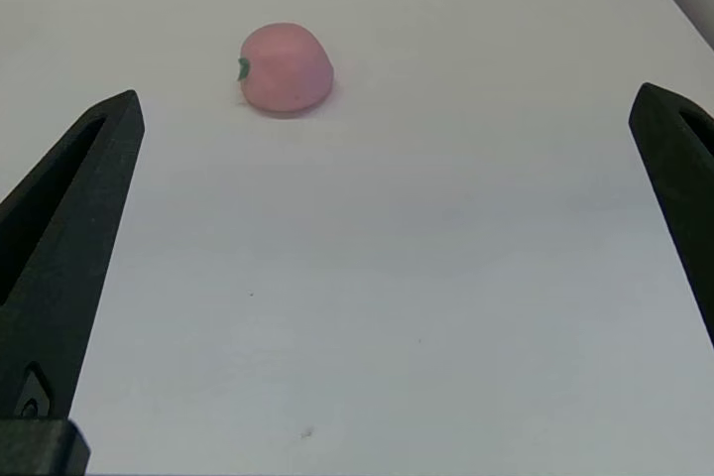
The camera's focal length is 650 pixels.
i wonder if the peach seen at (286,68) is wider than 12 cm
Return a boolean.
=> False
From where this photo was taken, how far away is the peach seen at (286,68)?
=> About 42.7 cm.
